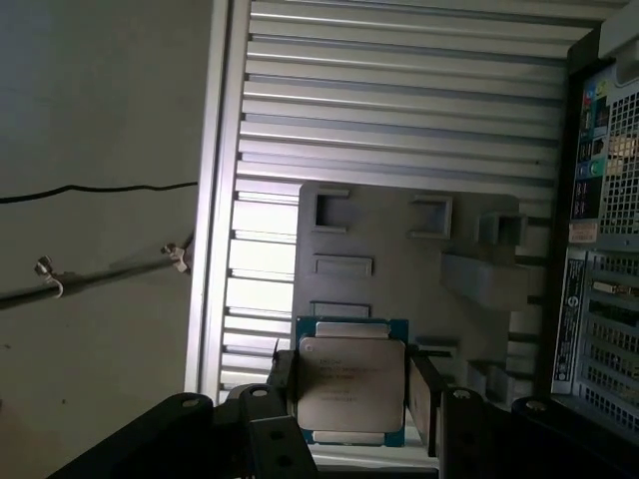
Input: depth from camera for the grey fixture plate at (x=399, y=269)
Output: 15.4 inches
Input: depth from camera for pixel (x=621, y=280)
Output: 12.8 inches
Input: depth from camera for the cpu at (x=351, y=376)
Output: 6.2 inches
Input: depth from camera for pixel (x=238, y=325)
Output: 16.0 inches
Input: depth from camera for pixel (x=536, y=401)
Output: 4.3 inches
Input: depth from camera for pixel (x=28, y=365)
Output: 49.9 inches
